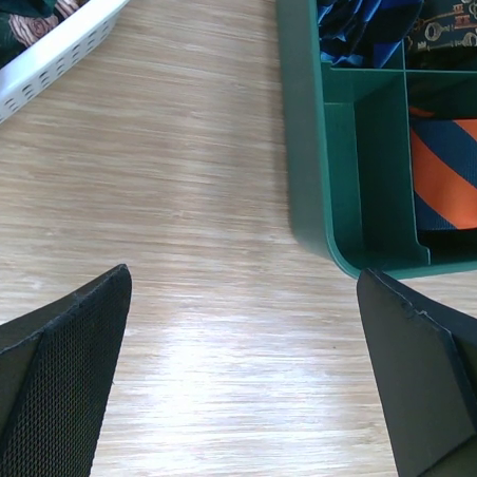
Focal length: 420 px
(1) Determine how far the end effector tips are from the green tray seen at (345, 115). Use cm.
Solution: Approx. 19.3 cm
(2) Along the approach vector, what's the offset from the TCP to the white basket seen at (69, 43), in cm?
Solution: Approx. 9.6 cm
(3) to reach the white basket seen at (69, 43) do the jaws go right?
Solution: No
